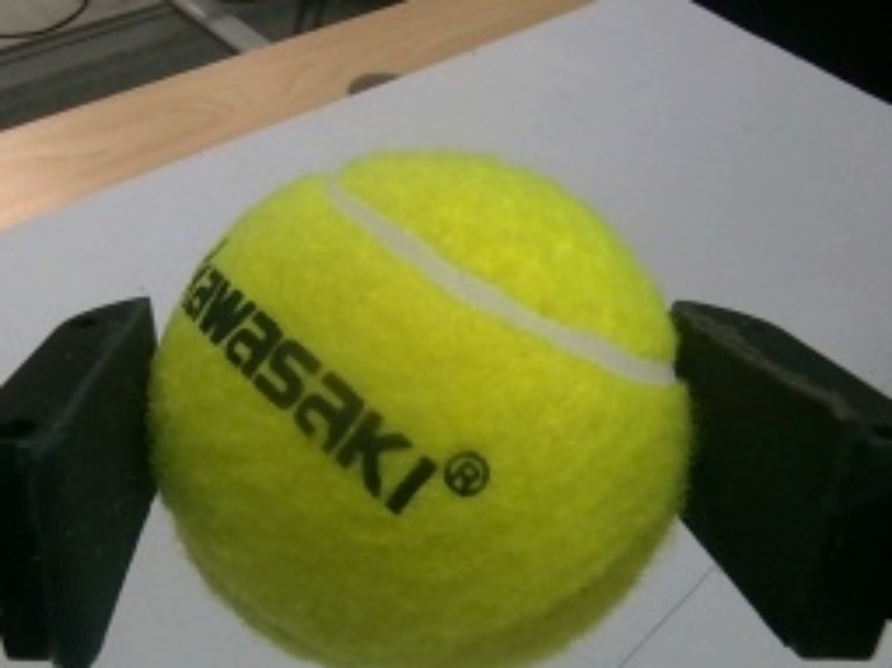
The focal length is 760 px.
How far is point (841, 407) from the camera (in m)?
0.078
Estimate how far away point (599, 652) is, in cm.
24.4
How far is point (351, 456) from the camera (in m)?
0.083
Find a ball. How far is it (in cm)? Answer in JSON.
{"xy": [421, 410], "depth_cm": 8.2}
